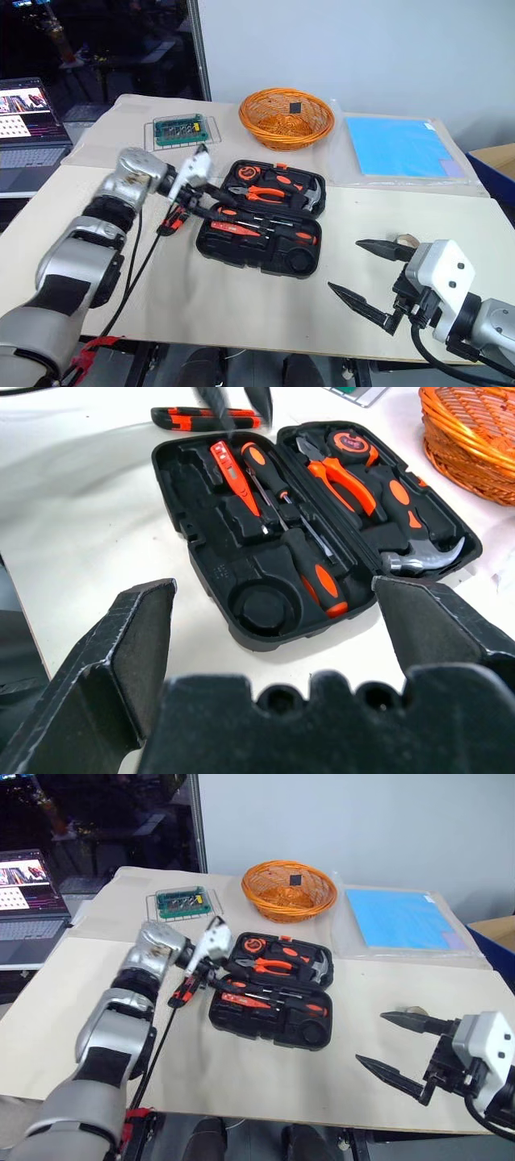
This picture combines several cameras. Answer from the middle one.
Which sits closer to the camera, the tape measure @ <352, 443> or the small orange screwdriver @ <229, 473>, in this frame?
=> The small orange screwdriver is nearer.
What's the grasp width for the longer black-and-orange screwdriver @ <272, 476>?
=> 24 millimeters, roughly.
